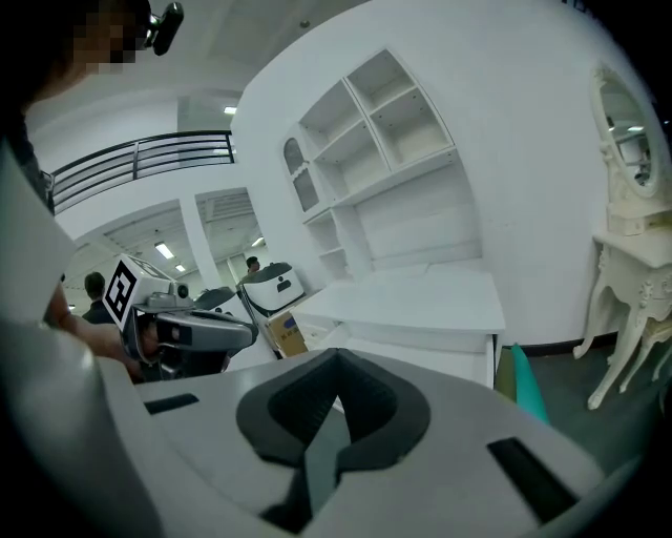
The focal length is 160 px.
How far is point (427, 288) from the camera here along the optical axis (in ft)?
1.993

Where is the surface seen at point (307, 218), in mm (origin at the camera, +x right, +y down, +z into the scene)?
(-209, -362, 1064)

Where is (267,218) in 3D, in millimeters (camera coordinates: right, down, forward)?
(-928, -689, 1948)

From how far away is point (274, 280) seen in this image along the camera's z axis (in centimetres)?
146.4

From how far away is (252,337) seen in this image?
5.77 inches

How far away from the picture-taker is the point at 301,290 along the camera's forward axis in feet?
5.555

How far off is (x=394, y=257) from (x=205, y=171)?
2.682m

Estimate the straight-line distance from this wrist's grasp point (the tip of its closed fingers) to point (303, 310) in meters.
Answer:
0.810

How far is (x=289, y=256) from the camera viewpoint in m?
1.903

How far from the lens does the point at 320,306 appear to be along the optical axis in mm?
848

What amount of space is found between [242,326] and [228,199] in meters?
3.129

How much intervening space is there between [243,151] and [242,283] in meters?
1.995

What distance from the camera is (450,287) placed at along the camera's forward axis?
1.778ft

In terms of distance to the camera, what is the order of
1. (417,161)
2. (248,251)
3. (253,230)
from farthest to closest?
(248,251) > (253,230) > (417,161)

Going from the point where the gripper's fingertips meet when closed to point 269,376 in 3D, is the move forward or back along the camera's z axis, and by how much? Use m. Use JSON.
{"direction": "back", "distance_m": 0.040}

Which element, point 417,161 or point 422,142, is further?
point 422,142

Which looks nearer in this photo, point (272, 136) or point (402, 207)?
point (402, 207)

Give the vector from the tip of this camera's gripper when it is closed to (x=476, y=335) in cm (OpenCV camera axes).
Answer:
(40.1, 13.4, 23.7)

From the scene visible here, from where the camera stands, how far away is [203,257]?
162.3 centimetres

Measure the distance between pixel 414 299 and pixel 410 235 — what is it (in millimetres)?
495

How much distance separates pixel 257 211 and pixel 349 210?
167.0cm

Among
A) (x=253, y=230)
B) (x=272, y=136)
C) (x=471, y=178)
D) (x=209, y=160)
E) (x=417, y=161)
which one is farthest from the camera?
(x=253, y=230)

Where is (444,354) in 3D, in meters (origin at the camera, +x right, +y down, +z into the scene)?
(0.344, 0.271, 0.414)

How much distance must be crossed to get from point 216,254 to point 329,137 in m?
4.905

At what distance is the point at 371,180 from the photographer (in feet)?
3.042

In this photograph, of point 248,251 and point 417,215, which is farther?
point 248,251

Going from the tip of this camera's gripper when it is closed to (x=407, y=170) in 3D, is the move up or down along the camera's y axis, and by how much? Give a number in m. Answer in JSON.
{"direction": "up", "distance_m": 0.505}
